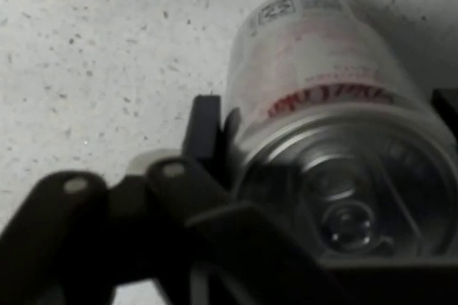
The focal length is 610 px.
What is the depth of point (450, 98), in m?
0.16
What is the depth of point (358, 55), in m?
0.15
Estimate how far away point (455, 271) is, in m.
0.10
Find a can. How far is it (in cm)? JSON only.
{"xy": [344, 160], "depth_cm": 13.2}
